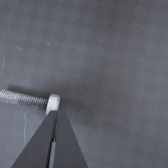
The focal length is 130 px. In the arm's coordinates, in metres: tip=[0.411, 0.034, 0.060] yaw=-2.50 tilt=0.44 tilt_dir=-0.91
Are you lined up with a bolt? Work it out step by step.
Bolt: at (29, 100)
Where the gripper would land: (60, 107)
Offset right in the picture ~ -0.028 m
Offset up in the picture ~ 0.009 m
Picture right, in the arm's axes = (cos(yaw), sin(yaw)) = (cos(-2.50), sin(-2.50)) = (-0.801, -0.598)
Picture up, in the arm's axes = (-sin(yaw), cos(yaw)) = (0.598, -0.801)
Move = offset right * picture right + offset up * picture up = -0.028 * (-0.801, -0.598) + 0.009 * (0.598, -0.801) = (0.028, 0.010) m
New position = tip + move = (0.411, 0.034) + (0.028, 0.010) = (0.439, 0.044) m
Distance to move = sqrt(0.028**2 + 0.010**2) = 0.030 m
Lined up (within 0.02 m)? 0.030 >= 0.02, so no
